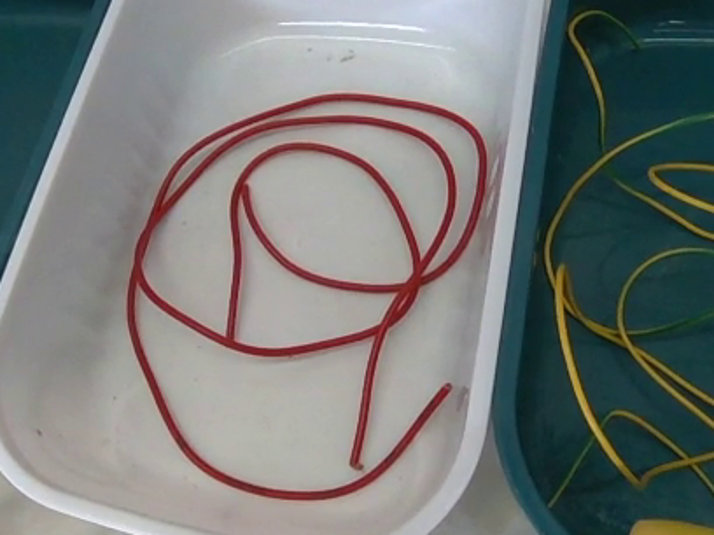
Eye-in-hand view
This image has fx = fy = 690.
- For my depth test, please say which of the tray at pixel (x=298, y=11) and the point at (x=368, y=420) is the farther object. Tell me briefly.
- The tray at pixel (x=298, y=11).
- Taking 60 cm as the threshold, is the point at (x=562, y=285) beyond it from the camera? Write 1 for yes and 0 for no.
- 0
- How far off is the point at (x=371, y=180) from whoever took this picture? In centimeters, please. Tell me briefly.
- It's about 29.6 cm away.
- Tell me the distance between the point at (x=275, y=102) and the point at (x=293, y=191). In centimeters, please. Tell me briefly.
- My estimate is 4.8 cm.
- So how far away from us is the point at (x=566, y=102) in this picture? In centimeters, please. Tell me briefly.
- It's 28.4 cm away.
